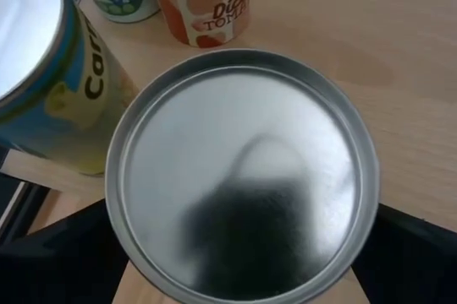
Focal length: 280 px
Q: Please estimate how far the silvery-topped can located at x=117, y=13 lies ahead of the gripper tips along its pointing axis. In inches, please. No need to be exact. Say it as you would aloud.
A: five inches
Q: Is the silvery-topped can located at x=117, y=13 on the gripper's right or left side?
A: left
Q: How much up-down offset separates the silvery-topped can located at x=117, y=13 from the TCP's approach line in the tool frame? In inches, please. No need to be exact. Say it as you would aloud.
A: three inches up
